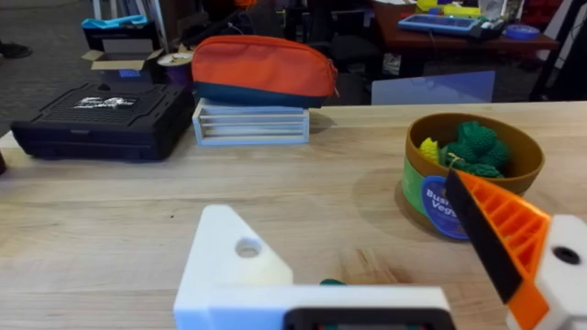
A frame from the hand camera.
How far away from the viewer does point (141, 98) sit? Tell me briefly.
Answer: Around 0.56 m.
quick q: point (323, 26) under 4 m from the cam?
Answer: Yes.
At what distance from the camera does point (20, 180) appear? Tell me briefly.
Answer: The depth is 0.48 m.
Depth of point (183, 68) from the viewer? Tell me briefly.
Answer: Close to 2.63 m.
What's the depth to point (87, 23)? Tell me briefly.
Answer: 2.66 m.
Depth reading at point (160, 53)? Tell me briefly.
Answer: Roughly 2.75 m.
What's the camera depth reading for point (105, 74)? Tell me briefly.
Answer: Approximately 2.72 m.
